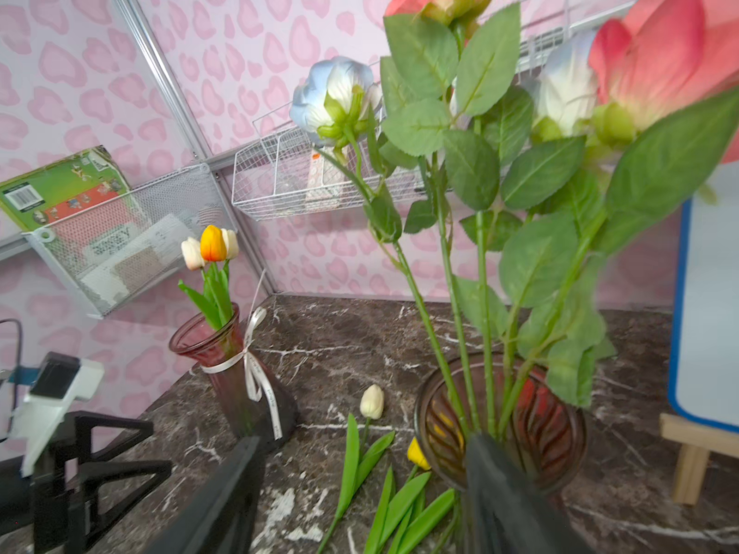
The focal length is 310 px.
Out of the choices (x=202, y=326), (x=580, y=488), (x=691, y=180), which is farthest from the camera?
(x=202, y=326)

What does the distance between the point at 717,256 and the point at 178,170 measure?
3.129ft

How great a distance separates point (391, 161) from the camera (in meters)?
0.247

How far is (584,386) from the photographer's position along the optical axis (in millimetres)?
154

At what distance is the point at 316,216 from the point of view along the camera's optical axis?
77.0 centimetres

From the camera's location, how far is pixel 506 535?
68 millimetres

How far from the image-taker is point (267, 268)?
96.4cm

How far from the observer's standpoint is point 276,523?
39.8 cm

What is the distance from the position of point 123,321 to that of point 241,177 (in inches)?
16.98

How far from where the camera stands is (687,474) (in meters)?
0.293

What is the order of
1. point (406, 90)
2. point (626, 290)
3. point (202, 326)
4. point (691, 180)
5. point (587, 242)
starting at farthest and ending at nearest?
point (626, 290)
point (202, 326)
point (406, 90)
point (587, 242)
point (691, 180)

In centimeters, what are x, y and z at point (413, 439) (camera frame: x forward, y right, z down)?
(43.6, 6.0, 21.2)

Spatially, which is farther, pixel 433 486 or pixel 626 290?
pixel 626 290

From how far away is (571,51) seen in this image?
184 mm

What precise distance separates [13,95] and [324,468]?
0.824 meters

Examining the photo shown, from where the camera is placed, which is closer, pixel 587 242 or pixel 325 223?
pixel 587 242

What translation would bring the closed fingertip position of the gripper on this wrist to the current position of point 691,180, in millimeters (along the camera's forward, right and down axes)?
(33, 131, -87)

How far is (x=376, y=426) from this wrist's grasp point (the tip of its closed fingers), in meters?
0.410

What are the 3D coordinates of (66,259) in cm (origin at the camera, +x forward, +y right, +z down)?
(53.9, -54.7, -3.0)

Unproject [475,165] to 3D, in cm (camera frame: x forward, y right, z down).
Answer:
(19.1, 6.5, -6.3)

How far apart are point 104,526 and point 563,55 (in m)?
0.493

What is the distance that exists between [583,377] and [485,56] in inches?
6.78

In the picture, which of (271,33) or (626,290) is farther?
(271,33)

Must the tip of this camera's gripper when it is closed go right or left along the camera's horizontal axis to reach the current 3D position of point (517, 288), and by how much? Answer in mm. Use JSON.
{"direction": "right", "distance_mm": 90}

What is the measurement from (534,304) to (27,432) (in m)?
0.429

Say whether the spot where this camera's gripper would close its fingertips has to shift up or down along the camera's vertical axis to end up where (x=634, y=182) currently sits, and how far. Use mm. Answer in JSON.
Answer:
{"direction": "up", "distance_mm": 91}

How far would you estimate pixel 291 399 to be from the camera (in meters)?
0.516
